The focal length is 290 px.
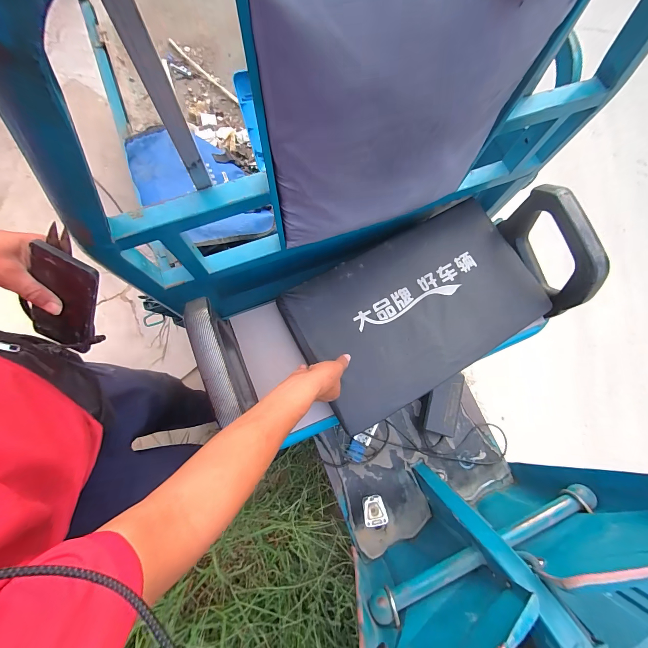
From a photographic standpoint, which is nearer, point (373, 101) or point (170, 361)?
point (373, 101)

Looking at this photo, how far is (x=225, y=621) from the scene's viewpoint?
92.2 cm

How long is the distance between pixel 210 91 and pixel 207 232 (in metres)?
0.892

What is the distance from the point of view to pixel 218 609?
0.962 m

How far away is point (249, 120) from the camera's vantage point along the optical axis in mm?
812

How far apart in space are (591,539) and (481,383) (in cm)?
85.1

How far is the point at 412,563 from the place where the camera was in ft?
2.903

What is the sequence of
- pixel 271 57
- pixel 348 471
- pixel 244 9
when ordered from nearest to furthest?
pixel 244 9, pixel 271 57, pixel 348 471

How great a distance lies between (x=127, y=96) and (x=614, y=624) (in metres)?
2.259

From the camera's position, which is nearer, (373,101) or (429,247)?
(373,101)

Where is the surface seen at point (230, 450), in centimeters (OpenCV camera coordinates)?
(-11.2, 15.3, 35.5)

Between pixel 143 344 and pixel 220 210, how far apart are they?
1.233m

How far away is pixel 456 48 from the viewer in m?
0.325

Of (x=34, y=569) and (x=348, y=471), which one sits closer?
(x=34, y=569)

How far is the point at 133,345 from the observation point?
1.411 m

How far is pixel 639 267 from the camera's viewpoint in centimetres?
165.6

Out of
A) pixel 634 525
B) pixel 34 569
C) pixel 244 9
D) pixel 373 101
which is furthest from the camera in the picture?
pixel 634 525

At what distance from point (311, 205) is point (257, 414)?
34.2cm

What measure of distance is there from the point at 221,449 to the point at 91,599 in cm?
16.4

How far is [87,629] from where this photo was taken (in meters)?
0.193

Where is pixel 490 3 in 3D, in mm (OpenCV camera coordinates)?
(167, -321, 294)

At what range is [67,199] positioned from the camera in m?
0.349

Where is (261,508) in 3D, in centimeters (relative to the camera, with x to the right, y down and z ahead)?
(-23.2, 68.9, 109.6)
